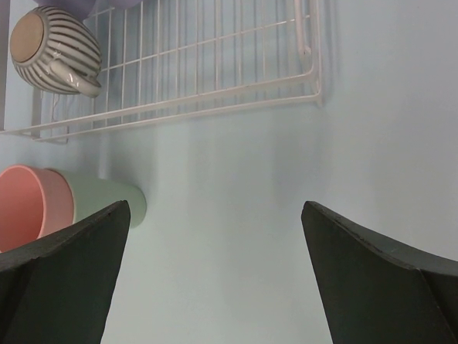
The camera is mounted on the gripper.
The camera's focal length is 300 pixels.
(1) The ribbed cup near column 52, row 40 lands on which side, right or left, if the image is flipped side-to-side?
Solution: right
(2) To get the pink cup near column 25, row 207 out of the picture by the shortest sideways route, do I slide it left or right?
Solution: left
(3) Sliding the camera sideways to get the ribbed cup near column 52, row 40 out of the shot quickest, which way should it move, left or right?
Solution: right
(4) If you pan a magnifier upward starting at the photo's bottom edge, which of the ribbed cup near column 52, row 40 or the pink cup near column 25, row 207 does it pass over first?
Solution: the pink cup
